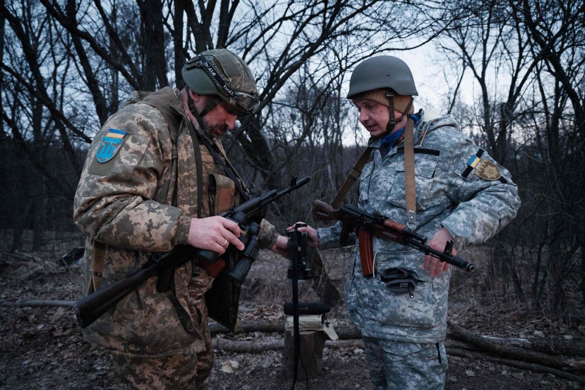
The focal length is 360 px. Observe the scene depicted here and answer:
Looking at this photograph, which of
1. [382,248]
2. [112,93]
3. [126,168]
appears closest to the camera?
[126,168]

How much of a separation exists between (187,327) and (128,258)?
1.80ft

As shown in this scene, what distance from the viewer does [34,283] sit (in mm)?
7801

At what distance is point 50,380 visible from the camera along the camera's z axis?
405 centimetres

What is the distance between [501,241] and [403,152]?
16.4 feet

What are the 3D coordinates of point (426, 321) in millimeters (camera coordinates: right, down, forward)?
(811, 764, 2191)

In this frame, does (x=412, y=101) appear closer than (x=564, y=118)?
Yes

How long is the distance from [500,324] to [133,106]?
18.0 feet

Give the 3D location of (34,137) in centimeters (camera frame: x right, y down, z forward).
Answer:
(-801, -180, 1123)

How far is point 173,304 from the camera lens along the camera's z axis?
2176 mm

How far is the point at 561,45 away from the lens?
547 cm

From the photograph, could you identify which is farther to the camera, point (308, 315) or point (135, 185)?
point (308, 315)

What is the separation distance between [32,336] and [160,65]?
4259mm

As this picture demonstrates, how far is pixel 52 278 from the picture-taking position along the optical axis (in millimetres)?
8055

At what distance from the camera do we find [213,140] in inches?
99.6

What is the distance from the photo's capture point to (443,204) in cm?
230

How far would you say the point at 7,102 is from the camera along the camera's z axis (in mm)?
12492

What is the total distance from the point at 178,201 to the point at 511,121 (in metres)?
5.60

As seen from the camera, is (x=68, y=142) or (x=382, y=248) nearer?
(x=382, y=248)

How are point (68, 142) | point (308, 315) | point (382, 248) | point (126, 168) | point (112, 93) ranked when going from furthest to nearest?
1. point (68, 142)
2. point (112, 93)
3. point (308, 315)
4. point (382, 248)
5. point (126, 168)

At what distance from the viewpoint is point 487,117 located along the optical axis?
19.6 feet

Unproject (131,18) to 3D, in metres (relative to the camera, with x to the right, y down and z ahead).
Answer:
(-2.85, -3.13, 6.40)

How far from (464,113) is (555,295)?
320 centimetres
